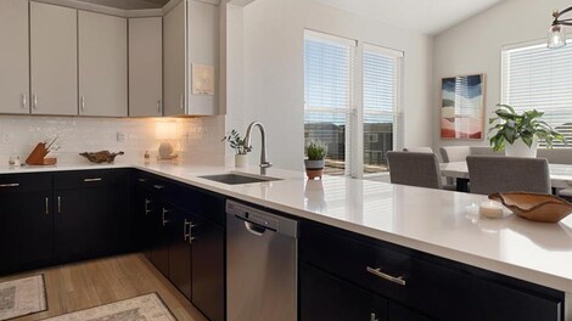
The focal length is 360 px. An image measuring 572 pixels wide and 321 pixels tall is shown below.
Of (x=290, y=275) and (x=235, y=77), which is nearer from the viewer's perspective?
(x=290, y=275)

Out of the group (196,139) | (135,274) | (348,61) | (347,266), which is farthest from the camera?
(348,61)

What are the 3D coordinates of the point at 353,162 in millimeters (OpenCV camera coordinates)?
(861, 17, 4617)

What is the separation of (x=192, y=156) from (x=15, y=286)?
1.74 m

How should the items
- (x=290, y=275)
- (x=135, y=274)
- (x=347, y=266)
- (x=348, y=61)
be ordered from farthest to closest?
(x=348, y=61) > (x=135, y=274) > (x=290, y=275) > (x=347, y=266)

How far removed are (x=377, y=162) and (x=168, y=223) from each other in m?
3.10

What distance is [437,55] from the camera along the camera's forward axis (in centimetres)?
553

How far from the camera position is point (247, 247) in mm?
1821

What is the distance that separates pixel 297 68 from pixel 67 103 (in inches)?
89.3

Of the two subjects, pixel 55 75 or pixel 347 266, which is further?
pixel 55 75

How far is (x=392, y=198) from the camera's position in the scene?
1648mm

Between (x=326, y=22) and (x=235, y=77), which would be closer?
(x=235, y=77)

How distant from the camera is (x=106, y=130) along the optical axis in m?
3.87

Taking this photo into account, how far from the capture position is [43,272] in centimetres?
313

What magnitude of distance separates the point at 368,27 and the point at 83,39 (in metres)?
3.26

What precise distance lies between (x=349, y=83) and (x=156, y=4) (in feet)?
7.99

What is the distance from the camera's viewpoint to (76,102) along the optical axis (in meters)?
3.41

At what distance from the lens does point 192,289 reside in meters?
2.40

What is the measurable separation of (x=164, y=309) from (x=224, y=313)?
0.65 m

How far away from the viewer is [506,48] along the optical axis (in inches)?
188

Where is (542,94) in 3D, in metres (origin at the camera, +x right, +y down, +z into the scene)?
(3.33, -0.86, 4.62)

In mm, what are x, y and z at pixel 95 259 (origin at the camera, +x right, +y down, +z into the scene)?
(-1725, 893, 3395)

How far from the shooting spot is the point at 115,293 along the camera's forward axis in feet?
8.89
